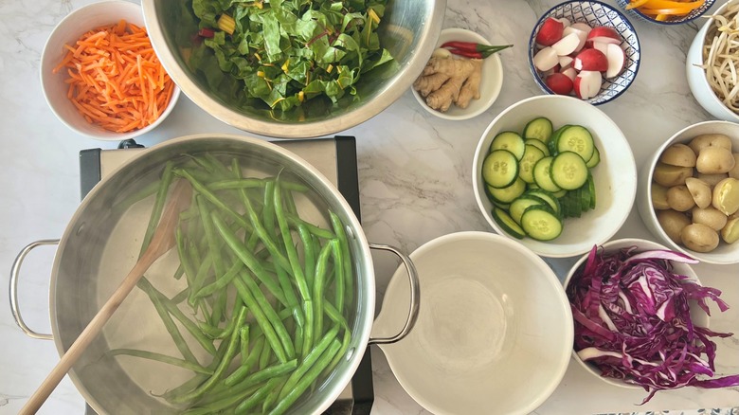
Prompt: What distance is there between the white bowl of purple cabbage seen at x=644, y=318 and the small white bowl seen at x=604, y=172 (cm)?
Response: Approximately 14.9 cm.

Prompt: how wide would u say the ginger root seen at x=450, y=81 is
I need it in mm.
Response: Approximately 51 mm.

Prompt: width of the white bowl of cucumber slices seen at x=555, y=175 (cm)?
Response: Approximately 16.4 cm.

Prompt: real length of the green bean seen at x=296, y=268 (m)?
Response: Approximately 0.148 m.

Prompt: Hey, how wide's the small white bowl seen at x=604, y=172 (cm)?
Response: Approximately 16.0 cm.

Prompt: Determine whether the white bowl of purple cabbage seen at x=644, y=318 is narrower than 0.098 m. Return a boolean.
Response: False

